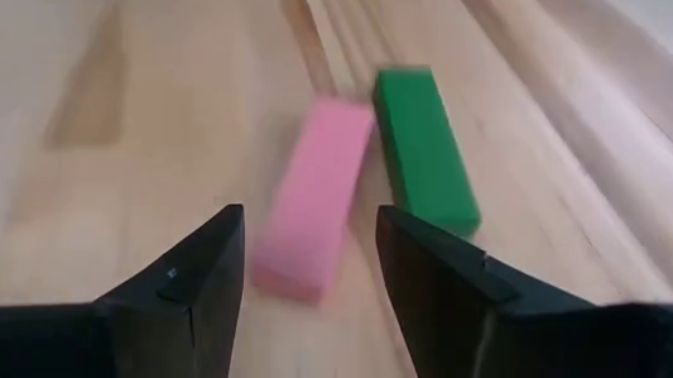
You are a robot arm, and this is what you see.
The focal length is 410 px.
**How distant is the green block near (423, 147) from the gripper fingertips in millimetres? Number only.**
61

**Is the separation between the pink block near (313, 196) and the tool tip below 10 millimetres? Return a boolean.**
false

